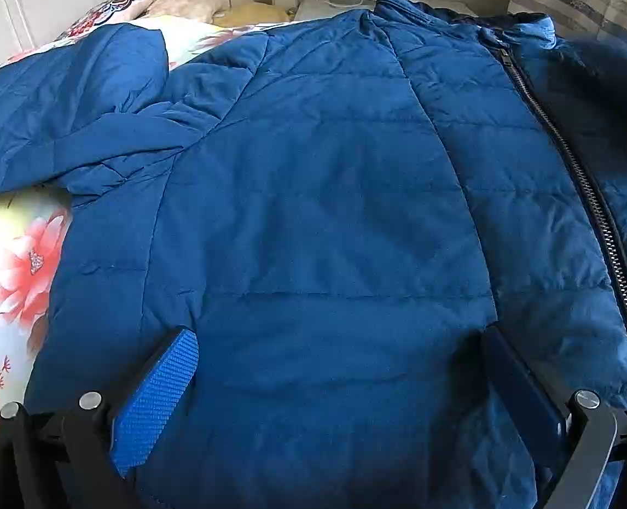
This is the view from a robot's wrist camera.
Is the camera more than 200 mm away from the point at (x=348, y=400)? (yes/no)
No
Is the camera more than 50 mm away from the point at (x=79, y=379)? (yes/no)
Yes
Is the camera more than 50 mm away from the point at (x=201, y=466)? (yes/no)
Yes
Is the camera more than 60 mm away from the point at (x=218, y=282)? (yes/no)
Yes
